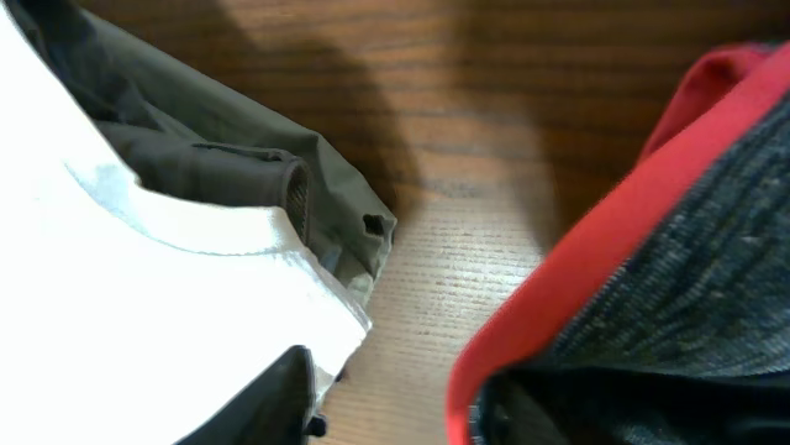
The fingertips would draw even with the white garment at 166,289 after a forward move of 0.033 meters.
